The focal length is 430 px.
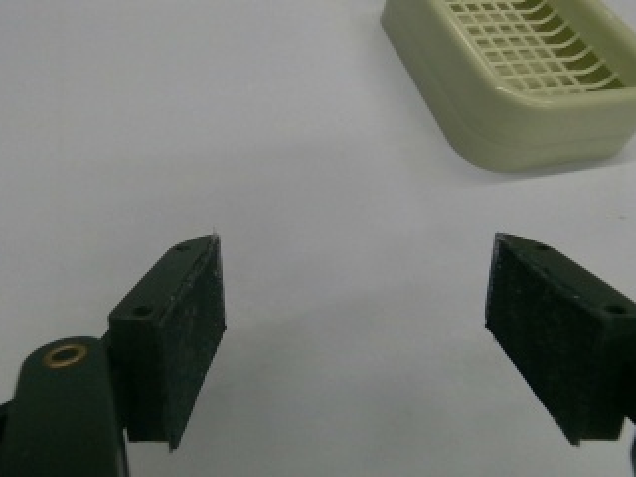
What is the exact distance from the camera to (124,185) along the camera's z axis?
0.15m

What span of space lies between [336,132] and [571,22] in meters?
0.13

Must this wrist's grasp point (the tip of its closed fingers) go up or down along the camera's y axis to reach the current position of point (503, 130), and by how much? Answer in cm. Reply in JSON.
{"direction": "up", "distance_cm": 4.8}

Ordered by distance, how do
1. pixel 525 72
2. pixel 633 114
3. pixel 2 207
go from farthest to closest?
pixel 525 72 > pixel 633 114 > pixel 2 207

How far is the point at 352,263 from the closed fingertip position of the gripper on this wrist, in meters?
0.03

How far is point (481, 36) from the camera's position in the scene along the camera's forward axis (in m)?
0.20

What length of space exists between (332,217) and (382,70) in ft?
0.30

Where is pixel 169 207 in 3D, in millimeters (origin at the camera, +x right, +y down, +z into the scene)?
(-52, -11, 151)

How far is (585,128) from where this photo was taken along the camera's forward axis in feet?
0.55

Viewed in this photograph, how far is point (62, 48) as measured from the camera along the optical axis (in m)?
0.19

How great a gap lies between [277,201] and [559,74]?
0.461 ft

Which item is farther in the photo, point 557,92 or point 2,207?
point 557,92

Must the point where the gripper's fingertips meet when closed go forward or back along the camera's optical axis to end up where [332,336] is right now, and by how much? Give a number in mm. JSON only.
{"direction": "forward", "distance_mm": 19}

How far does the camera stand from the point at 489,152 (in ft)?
0.56

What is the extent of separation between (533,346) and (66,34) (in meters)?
0.23

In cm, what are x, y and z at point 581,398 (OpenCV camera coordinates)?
(4.4, 2.7, 7.1)

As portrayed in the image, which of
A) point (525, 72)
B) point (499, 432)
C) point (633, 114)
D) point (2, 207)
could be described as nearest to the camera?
point (499, 432)

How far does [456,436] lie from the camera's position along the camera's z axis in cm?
12.0

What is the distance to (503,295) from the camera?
0.10m

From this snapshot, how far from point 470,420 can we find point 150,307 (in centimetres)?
9.8

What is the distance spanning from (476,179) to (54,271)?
155mm

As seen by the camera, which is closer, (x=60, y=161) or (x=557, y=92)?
(x=60, y=161)

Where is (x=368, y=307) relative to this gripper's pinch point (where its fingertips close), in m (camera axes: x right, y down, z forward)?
(0.008, 0.014, 0.025)

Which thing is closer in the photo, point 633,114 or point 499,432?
point 499,432

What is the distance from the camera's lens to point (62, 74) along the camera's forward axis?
18.3cm

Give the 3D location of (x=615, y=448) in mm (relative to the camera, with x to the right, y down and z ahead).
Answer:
(78, 55, 113)

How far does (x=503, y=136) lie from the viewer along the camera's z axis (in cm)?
16.4
